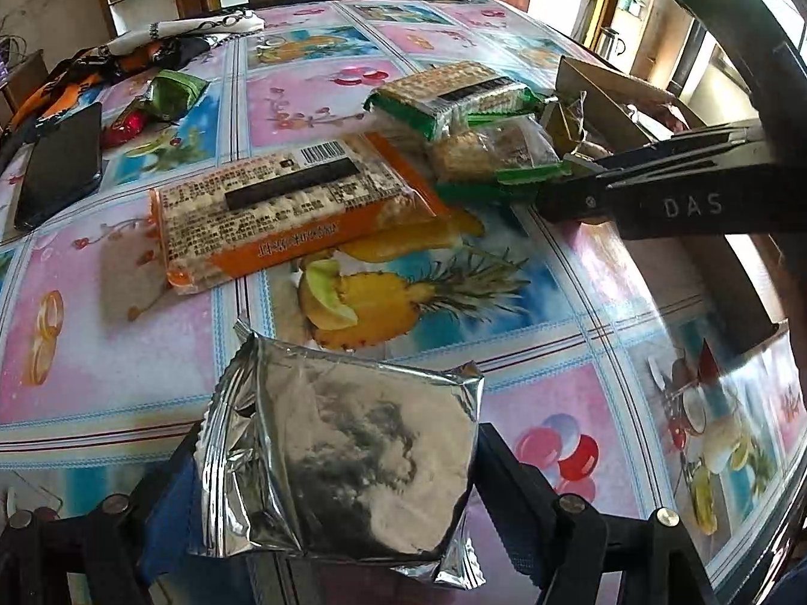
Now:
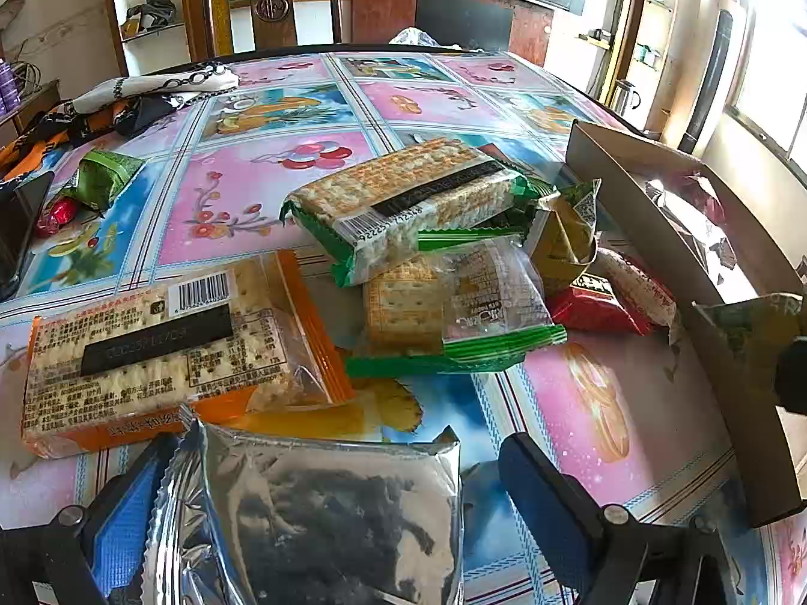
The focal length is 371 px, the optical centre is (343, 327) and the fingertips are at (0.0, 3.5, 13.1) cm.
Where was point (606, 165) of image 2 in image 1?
[589, 89]
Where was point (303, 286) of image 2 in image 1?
[392, 149]
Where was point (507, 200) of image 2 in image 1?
[518, 103]
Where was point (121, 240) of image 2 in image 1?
[205, 136]
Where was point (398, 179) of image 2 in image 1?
[447, 83]
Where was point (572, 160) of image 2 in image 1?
[561, 87]
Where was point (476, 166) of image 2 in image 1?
[497, 78]
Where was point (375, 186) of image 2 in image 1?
[433, 86]
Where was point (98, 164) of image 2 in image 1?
[171, 80]
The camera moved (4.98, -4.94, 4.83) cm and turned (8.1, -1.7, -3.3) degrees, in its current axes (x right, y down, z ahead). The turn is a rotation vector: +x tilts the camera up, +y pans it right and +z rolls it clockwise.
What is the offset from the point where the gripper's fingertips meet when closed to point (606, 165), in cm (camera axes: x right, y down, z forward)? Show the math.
Same point in image 1: (589, 89)
Lens distortion: too large to triangulate
Estimated depth ≈ 18.8 cm
Right of the camera ≈ 18.0 cm
Down from the camera ≈ -11.1 cm
From the fingertips = (right, down, depth) - fingertips = (18.0, -11.1, 18.8) - (0.0, 3.5, 13.1) = (18.0, -14.6, 5.7) cm
Would the fingertips close on that exact spot? no
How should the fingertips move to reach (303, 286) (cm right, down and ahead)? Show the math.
Same point in image 1: (392, 149)
Lens distortion: noticeable, but triangulation still works here
With the camera's turn undone = (392, 149) rotated by (-8.1, 1.7, 3.3) degrees = (409, 212)
Disparity in x = 409 - 303 = 106 px
Pixels from centre = 409 - 343 = 66 px
Depth = (focal length * move right - pixels from centre * move ahead) / disparity = (371 * 4.98 - 66 * 4.83) / 106 = (1847.58 - 318.78) / 106 = 1528.8 / 106 = 14.4 cm
Right of the camera = (x - centre x) * depth / focal length = (303 - 343) * 14.4 / 371 = -1.6 cm
Down from the camera = (y - centre y) * depth / focal length = (286 - 327) * 14.4 / 371 = -1.6 cm
From the fingertips = (right, down, depth) - fingertips = (-1.6, -1.6, 14.4) - (0.0, 3.5, 13.1) = (-1.6, -5.1, 1.3) cm
Would the fingertips close on that exact spot? no
